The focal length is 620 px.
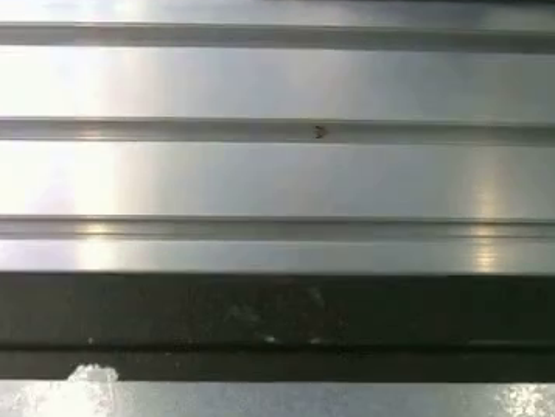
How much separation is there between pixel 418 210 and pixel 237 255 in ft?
0.241

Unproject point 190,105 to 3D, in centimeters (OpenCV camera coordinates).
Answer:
(-3.5, -4.1, 25.1)

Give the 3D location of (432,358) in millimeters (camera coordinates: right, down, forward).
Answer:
(18, 17, 70)

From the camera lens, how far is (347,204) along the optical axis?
0.244 m

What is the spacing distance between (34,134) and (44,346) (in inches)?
7.77

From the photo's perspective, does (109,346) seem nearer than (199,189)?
Yes

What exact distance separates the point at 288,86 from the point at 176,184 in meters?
0.060

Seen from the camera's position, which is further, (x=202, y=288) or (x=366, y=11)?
(x=366, y=11)

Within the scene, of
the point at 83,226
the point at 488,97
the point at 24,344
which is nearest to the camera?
the point at 24,344

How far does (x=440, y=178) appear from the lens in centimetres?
24.8

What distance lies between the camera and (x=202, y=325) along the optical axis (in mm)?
67

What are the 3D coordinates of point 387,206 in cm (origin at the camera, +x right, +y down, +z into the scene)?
(4.3, -0.1, 24.4)

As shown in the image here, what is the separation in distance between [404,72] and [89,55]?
12.8cm

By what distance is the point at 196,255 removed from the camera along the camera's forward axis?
0.235 m

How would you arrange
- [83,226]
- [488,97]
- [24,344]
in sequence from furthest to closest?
[488,97] → [83,226] → [24,344]

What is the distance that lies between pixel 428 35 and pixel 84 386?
0.231 metres

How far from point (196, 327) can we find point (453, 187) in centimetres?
19.8

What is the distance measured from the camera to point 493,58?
262mm

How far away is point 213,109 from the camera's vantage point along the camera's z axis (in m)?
0.251

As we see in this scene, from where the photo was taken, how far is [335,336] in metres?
0.069

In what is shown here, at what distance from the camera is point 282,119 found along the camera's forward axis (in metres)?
0.252

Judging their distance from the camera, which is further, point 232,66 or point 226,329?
point 232,66

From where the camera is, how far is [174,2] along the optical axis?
10.22 inches
